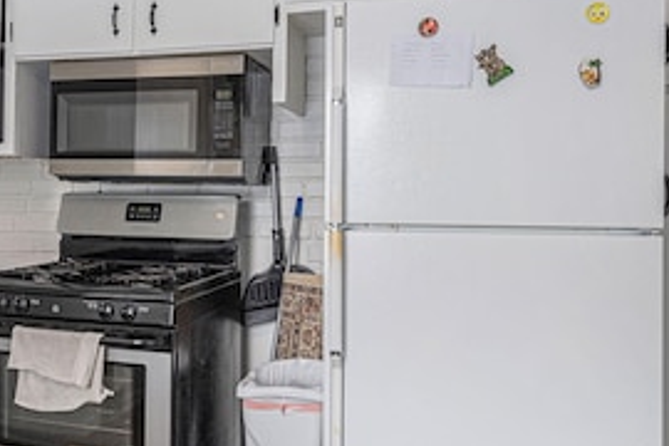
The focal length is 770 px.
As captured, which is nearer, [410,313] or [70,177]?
[410,313]

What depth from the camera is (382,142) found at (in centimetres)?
207

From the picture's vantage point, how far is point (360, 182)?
209 cm

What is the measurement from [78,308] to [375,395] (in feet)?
3.19

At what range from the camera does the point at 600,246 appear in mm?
2025

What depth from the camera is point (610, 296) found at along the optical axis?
202cm

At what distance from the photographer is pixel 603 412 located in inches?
80.0

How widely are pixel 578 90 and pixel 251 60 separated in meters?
1.18

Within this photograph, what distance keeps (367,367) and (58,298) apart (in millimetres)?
1019

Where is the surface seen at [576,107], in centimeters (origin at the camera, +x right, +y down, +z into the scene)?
(58, -29, 201)

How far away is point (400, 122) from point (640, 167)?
1.91 feet

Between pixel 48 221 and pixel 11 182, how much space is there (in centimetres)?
26

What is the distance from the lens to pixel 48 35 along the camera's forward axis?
107 inches

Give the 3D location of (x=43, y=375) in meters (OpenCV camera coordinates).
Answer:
(-0.93, 0.49, 2.35)

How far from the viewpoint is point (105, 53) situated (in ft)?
8.78

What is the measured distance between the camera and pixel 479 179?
6.72 feet

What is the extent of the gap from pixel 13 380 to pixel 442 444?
1386 millimetres

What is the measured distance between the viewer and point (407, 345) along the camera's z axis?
6.86ft

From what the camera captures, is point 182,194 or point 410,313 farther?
point 182,194

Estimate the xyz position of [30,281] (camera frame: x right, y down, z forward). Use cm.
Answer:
(-103, 20, 247)
